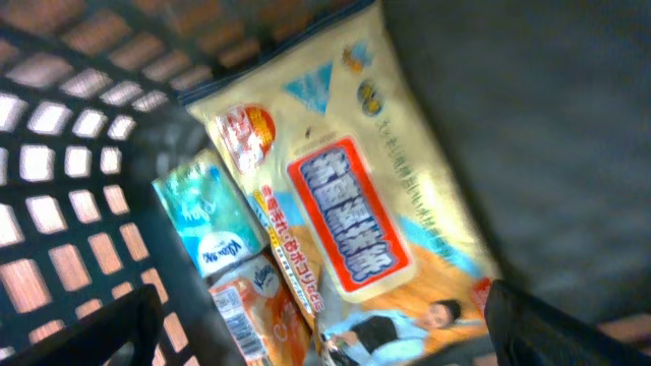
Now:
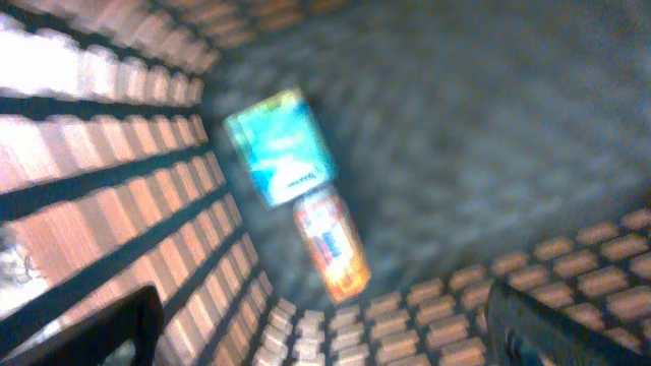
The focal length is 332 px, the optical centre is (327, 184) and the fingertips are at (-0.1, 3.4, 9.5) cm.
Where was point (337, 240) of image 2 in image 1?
[254, 325]
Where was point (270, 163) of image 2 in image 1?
[192, 231]
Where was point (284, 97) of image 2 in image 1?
[196, 162]
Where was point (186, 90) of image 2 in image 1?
[94, 161]
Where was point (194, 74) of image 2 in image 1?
[104, 143]
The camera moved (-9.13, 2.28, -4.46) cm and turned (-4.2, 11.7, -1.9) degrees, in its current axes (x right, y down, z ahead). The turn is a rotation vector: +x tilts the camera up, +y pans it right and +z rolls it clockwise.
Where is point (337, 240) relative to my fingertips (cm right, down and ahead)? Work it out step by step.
Match in image 1: (254, 325)
Lens distortion: small
Corrected for the turn = (254, 325) rotated by (4.2, -11.7, 1.9) degrees = (177, 302)
Disparity in x = 177 - 337 = -160 px
Pixels from centre = 177 - 327 = -150 px
Depth = (focal length * move right - pixels from centre * move ahead) / disparity = (332 * (-9.13) - (-150) * (-4.46)) / (-160) = (-3031.16 - 669) / (-160) = -3700.16 / (-160) = 23.1 cm
Right of the camera = (x - centre x) * depth / focal length = (337 - 327) * 23.1 / 332 = 0.7 cm
Down from the camera = (y - centre y) * depth / focal length = (240 - 184) * 23.1 / 332 = 3.9 cm
Offset = (right, down, depth) - fingertips = (0.7, 3.9, 23.1) - (-0.1, 3.4, 9.5) = (0.8, 0.5, 13.6) cm
Between the fingers? no
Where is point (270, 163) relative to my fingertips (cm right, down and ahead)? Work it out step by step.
Match in image 1: (192, 231)
Lens distortion: small
Corrected for the turn = (192, 231) rotated by (4.2, -11.7, 1.9) degrees = (105, 204)
Disparity in x = 105 - 270 = -165 px
Pixels from centre = 105 - 327 = -222 px
Depth = (focal length * move right - pixels from centre * move ahead) / disparity = (332 * (-9.13) - (-222) * (-4.46)) / (-165) = (-3031.16 - 990.12) / (-165) = -4021.28 / (-165) = 24.4 cm
Right of the camera = (x - centre x) * depth / focal length = (270 - 327) * 24.4 / 332 = -4.2 cm
Down from the camera = (y - centre y) * depth / focal length = (163 - 184) * 24.4 / 332 = -1.5 cm
Offset = (right, down, depth) - fingertips = (-4.2, -1.5, 24.4) - (-0.1, 3.4, 9.5) = (-4.1, -4.9, 14.9) cm
Between the fingers? no
